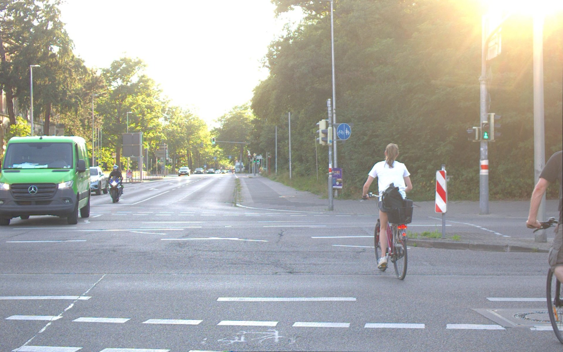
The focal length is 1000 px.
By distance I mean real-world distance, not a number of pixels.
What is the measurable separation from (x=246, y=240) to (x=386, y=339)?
1073 centimetres

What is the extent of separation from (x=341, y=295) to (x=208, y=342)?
3.23 m

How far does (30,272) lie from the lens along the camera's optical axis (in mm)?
14232

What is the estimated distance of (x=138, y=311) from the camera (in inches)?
418

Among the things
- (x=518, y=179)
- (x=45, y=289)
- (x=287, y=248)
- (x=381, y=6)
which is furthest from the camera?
(x=381, y=6)

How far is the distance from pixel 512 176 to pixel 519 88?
3307mm

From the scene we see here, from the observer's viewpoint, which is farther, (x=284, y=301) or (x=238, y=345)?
(x=284, y=301)

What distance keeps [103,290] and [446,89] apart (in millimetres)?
28306

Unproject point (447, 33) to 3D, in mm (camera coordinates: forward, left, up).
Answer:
(36832, -6143, 5039)

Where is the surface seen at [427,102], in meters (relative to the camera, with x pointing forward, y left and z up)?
(38.69, -5.68, 2.69)

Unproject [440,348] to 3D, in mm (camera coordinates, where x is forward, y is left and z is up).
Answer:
(8359, -1341, -1453)

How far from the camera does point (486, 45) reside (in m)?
36.2

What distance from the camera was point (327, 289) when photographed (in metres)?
12.3

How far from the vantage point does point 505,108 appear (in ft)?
124

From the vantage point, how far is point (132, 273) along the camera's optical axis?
1423 centimetres

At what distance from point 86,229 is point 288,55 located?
82.6 ft

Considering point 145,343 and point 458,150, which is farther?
point 458,150

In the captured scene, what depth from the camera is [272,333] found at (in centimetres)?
915

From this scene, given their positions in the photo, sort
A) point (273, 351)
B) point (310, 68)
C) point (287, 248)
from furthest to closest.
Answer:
point (310, 68) > point (287, 248) > point (273, 351)

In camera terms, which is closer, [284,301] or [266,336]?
[266,336]

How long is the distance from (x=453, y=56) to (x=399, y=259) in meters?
24.6

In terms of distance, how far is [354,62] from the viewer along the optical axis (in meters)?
47.2

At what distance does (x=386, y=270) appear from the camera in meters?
13.3
